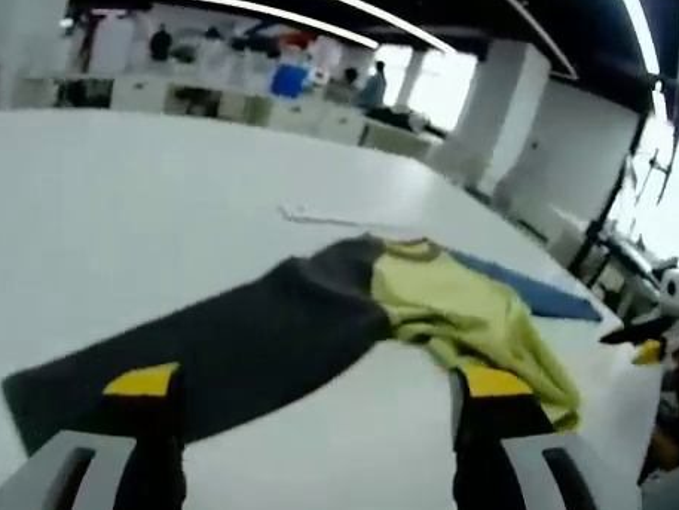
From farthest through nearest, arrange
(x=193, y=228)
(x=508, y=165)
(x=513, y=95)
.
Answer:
(x=508, y=165)
(x=513, y=95)
(x=193, y=228)

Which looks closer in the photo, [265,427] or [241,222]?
[265,427]

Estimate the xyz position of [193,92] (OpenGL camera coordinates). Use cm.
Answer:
(-206.1, 231.3, -374.6)

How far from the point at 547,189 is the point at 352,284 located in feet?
15.327

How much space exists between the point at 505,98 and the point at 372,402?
14.604ft

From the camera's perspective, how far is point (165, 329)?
0.704 feet

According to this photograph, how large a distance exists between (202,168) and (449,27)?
533.4 cm

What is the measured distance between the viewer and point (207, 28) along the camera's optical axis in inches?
179.73

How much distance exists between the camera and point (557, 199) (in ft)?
11.977

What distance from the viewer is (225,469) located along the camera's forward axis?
0.481 feet

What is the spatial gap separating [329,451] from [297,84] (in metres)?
2.465

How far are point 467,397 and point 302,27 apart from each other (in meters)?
6.841

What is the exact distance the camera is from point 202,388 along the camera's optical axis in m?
0.187

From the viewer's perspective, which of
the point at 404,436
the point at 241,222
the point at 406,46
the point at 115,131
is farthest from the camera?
the point at 406,46

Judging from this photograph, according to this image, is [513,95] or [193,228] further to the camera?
[513,95]

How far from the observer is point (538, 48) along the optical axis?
120.08 inches

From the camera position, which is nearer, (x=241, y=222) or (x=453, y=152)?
(x=241, y=222)

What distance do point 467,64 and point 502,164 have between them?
75.24 inches

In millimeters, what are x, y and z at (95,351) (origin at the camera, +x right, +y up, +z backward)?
(-172, -73, -169)

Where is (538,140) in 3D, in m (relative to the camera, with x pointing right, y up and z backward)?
(3.054, 1.659, -3.862)

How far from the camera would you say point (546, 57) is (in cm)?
314.1

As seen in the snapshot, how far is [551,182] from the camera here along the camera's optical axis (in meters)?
3.712

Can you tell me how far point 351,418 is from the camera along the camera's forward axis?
20.9cm
